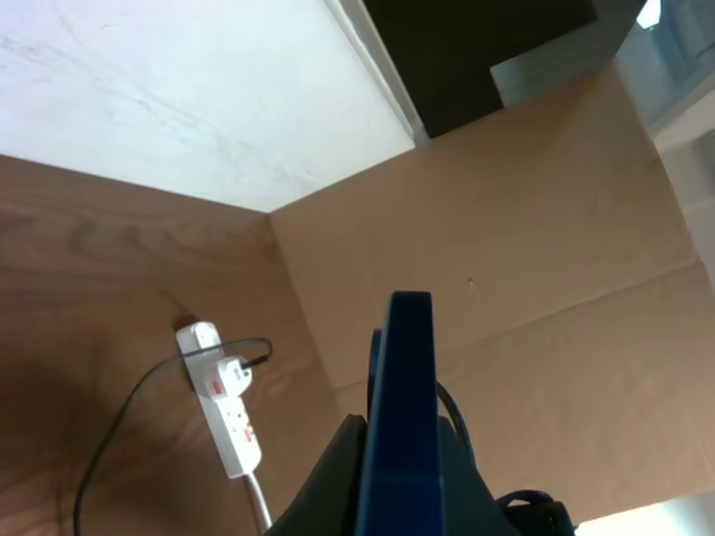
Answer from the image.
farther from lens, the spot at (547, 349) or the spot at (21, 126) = spot at (547, 349)
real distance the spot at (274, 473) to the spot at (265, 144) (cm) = 48.8
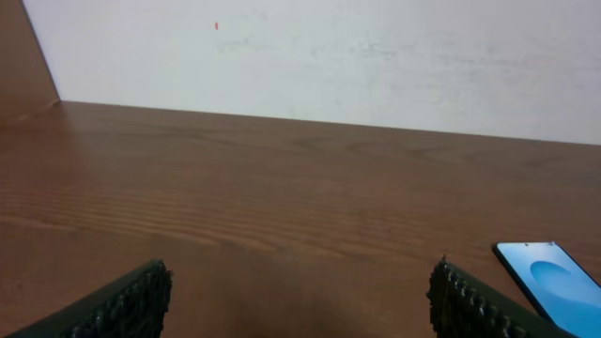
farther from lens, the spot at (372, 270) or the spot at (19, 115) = spot at (19, 115)
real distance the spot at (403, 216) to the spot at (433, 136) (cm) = 27.4
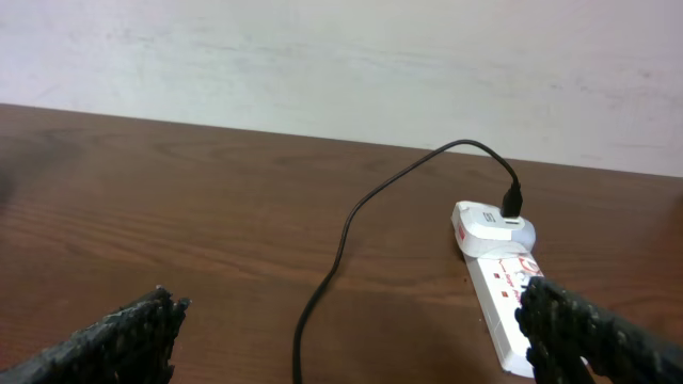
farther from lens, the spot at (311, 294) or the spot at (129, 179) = spot at (129, 179)
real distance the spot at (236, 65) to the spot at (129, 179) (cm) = 25.1
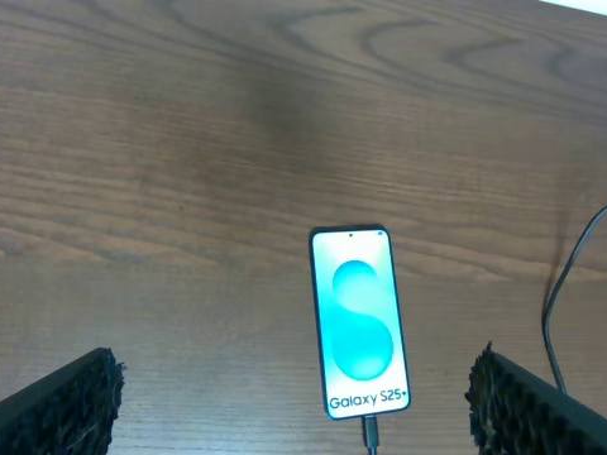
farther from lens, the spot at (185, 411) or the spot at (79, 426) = spot at (185, 411)
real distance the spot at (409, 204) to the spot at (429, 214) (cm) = 2.3
